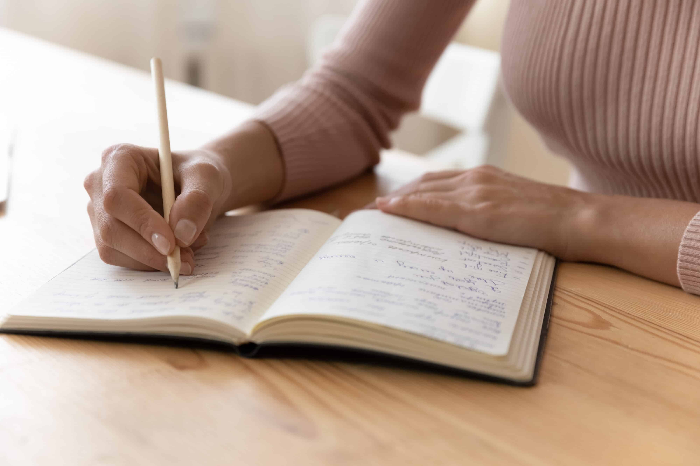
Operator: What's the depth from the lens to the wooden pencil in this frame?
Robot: about 60.6 centimetres
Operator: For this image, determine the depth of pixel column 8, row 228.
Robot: about 67.3 centimetres
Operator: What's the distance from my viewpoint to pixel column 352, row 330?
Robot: about 51.3 centimetres
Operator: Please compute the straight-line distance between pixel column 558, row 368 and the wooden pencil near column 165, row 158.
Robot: about 29.0 centimetres
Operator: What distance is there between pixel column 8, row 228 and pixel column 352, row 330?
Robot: about 30.9 centimetres
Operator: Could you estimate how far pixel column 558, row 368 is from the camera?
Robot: about 52.7 centimetres
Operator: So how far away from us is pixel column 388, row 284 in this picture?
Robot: about 55.2 centimetres
